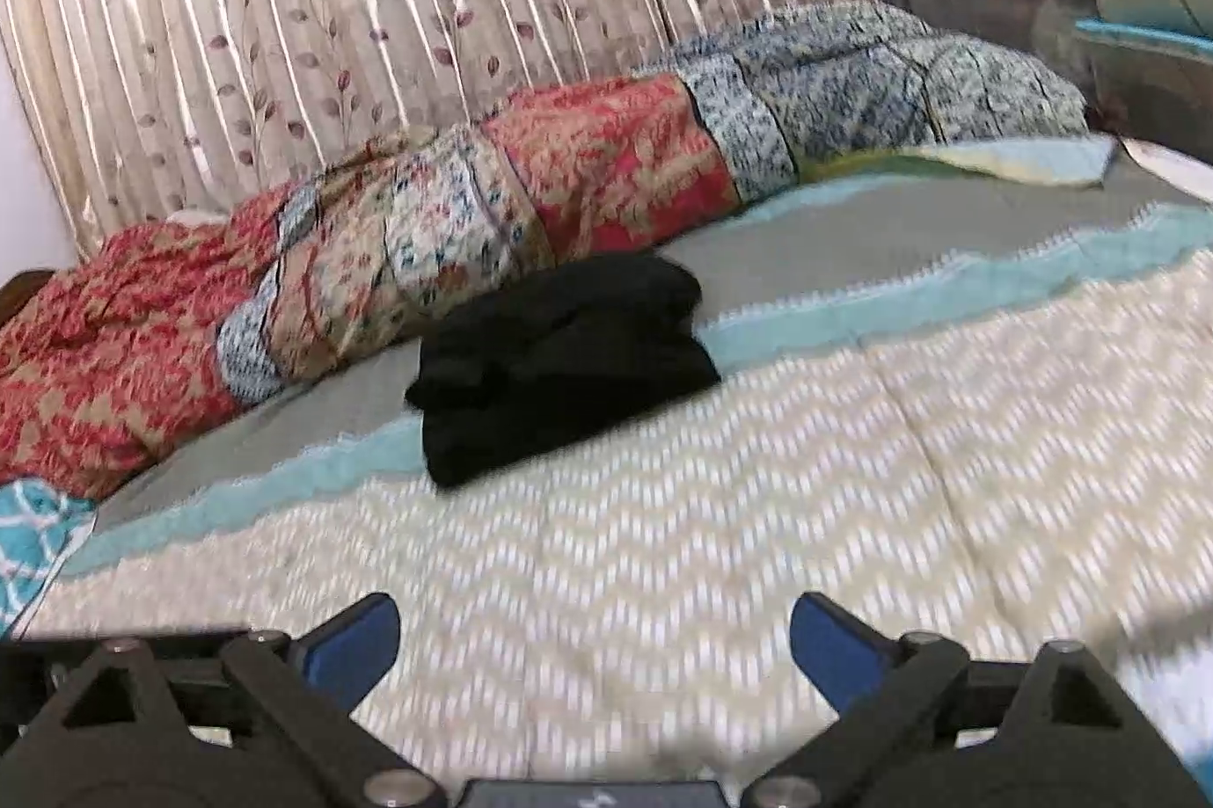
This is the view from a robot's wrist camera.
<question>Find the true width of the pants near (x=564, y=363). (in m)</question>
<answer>Just about 0.218 m.</answer>
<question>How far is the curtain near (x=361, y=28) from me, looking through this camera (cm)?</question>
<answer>I'd say 104.0 cm.</answer>
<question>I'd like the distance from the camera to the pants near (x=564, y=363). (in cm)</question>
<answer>Approximately 41.9 cm.</answer>
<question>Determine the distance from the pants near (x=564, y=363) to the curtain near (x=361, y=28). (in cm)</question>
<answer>It comes to 108.3 cm.</answer>
